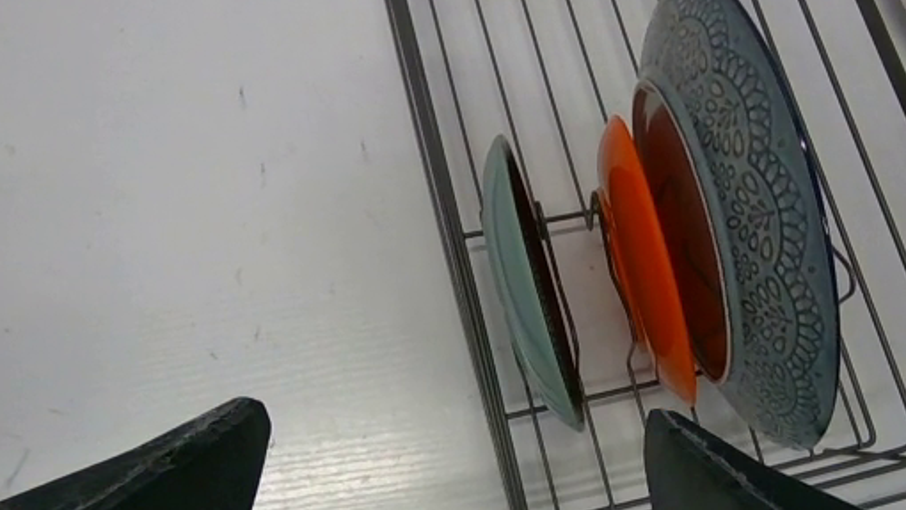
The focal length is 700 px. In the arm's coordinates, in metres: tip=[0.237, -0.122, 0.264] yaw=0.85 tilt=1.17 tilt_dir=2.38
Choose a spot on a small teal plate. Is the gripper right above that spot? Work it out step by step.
Small teal plate: pixel (524, 292)
Going straight down, the gripper lands at: (423, 499)
Offset right in the picture ≈ 0.036 m
Offset up in the picture ≈ 0.074 m
Picture right, in the arm's axes = (cos(yaw), sin(yaw)) = (cos(0.85), sin(0.85)) = (0.660, 0.751)
Picture up, in the arm's axes = (-sin(yaw), cos(yaw)) = (-0.751, 0.660)
Move = offset right × picture right + offset up × picture up = 0.036 × (0.660, 0.751) + 0.074 × (-0.751, 0.660) = (-0.032, 0.076) m
Goal = tip + move = (0.237, -0.122) + (-0.032, 0.076) = (0.205, -0.046) m
Distance to move = √((-0.032)² + 0.076²) = 0.082 m
Lined up (within 0.02 m)? 0.082 ≥ 0.02, so no
